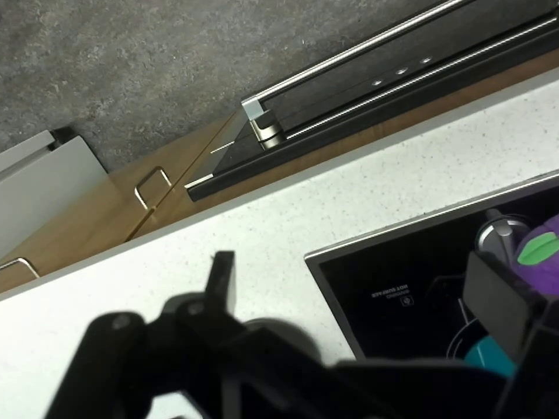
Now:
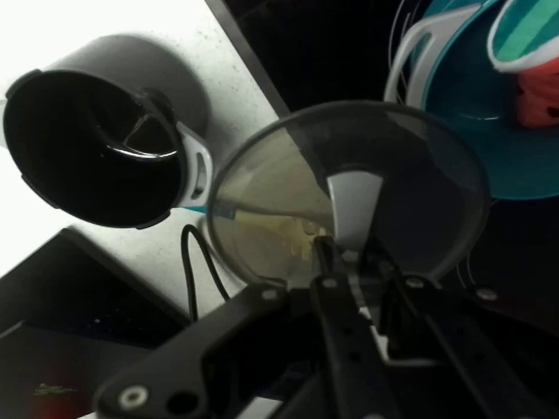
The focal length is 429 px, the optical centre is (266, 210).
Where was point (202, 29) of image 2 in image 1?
[325, 321]
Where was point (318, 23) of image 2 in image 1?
[401, 330]
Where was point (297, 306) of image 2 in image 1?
on the gripper
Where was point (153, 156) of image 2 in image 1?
hidden
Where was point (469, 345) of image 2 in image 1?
on the gripper
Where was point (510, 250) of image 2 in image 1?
out of view
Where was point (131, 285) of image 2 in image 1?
out of view
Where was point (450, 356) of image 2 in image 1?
on the gripper
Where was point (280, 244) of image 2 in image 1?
out of view
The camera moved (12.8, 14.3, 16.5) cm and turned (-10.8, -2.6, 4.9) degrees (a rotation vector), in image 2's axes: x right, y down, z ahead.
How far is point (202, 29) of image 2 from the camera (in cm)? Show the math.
In image 1: (325, 321)
Lens distortion: small
Without the rotation = (325, 321) rotated by (10.8, 2.6, -4.9) degrees = (349, 232)
Shift in y = 232 - 29 = 203 px
Pixels from centre = 232 - 210 = 22 px
Depth = (focal length * move down - pixels from centre * move ahead) / shift = (429 * 14.3 - 22 * 16.5) / 203 = (6134.7 - 363) / 203 = 5771.7 / 203 = 28.4 cm
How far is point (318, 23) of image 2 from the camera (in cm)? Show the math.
In image 1: (401, 330)
Lens distortion: small
Without the rotation = (401, 330) rotated by (10.8, 2.6, -4.9) degrees = (424, 235)
Shift in y = 235 - 23 = 212 px
Pixels from centre = 235 - 210 = 25 px
Depth = (focal length * move down - pixels from centre * move ahead) / shift = (429 * 14.3 - 25 * 16.5) / 212 = (6134.7 - 412.5) / 212 = 5722.2 / 212 = 27.0 cm
